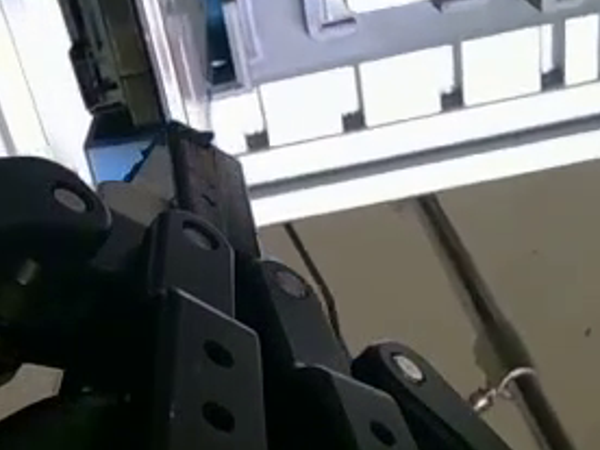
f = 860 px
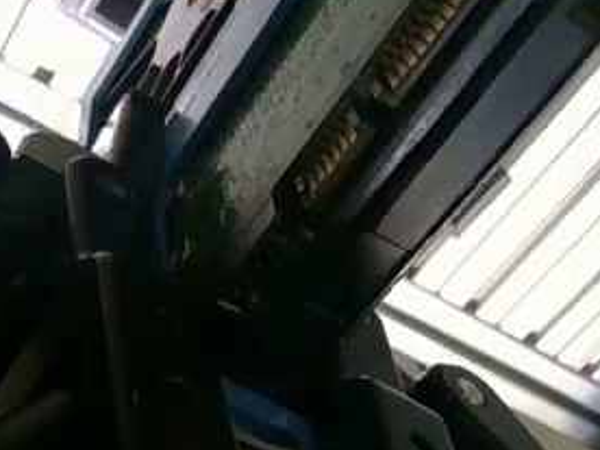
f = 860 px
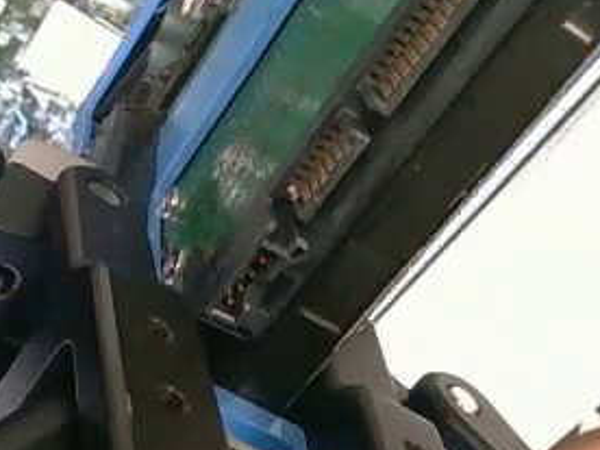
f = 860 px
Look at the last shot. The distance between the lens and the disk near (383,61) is 102 mm.
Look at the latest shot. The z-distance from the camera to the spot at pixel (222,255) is 112 mm.
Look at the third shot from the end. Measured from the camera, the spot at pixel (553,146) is 369 mm away.
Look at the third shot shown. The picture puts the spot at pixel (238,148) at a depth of 119 mm.
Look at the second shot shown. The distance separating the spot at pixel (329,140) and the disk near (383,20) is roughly 16 mm.
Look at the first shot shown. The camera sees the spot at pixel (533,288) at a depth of 1334 mm.
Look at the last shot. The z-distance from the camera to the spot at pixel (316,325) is 112 mm.
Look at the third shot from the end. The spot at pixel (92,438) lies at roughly 84 mm from the camera.
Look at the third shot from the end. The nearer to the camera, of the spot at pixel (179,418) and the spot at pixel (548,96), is the spot at pixel (179,418).
